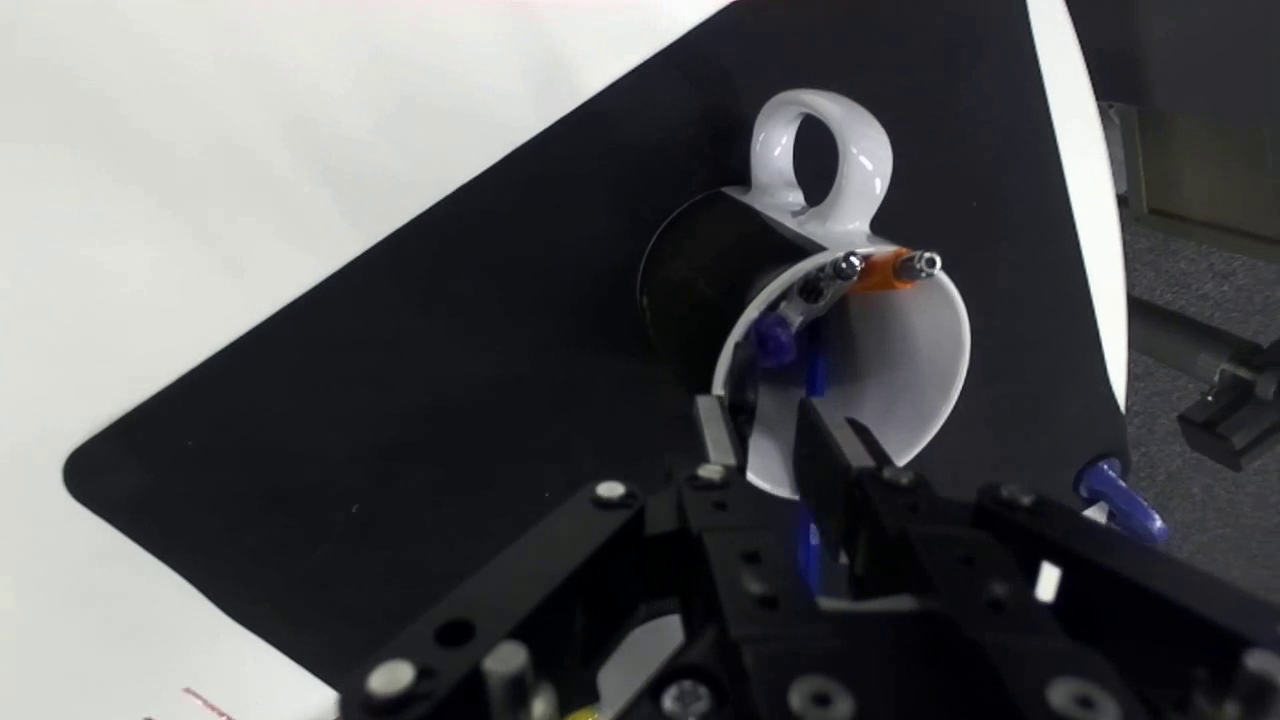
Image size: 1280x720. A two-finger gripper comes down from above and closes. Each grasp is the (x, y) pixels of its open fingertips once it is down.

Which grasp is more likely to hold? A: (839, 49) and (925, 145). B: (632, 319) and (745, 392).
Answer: B

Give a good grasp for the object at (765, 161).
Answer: [[732, 396], [908, 220]]

